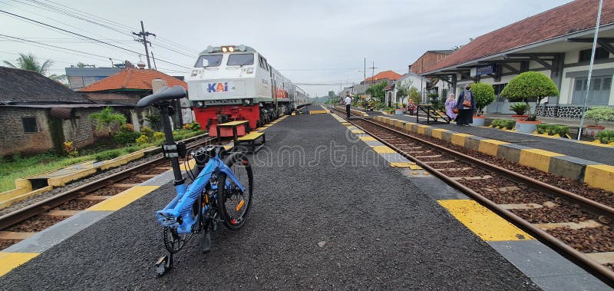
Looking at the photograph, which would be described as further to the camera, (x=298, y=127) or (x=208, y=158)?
(x=298, y=127)

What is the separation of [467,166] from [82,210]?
6.16m

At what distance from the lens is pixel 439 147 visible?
6059 millimetres

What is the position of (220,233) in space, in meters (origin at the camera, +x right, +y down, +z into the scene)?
(-0.86, 0.88, 2.50)

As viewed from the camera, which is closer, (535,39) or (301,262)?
(301,262)

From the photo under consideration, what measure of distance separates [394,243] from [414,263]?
0.28 meters

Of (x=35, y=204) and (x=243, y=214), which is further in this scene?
(x=35, y=204)

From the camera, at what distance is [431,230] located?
239 cm

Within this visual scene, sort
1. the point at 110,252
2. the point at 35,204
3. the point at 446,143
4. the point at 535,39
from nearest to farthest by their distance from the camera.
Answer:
the point at 110,252
the point at 35,204
the point at 446,143
the point at 535,39

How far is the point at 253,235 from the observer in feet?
7.97

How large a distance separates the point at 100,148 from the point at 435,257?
14.9 metres

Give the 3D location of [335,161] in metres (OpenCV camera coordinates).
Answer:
(0.58, 0.33, 5.18)

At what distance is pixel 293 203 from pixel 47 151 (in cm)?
1319

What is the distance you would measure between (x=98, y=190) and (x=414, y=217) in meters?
4.68

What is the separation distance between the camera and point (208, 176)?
85.1 inches

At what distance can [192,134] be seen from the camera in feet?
33.3

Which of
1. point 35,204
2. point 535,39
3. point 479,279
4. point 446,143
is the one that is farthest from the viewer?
point 535,39

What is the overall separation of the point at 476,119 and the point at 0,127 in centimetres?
1937

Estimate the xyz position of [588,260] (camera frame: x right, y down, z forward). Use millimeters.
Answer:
(1976, 809, 1751)

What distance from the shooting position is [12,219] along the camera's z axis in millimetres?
2883

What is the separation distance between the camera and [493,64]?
16.1 meters

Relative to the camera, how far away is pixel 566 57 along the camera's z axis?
1234 centimetres

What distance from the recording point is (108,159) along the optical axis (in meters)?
6.31
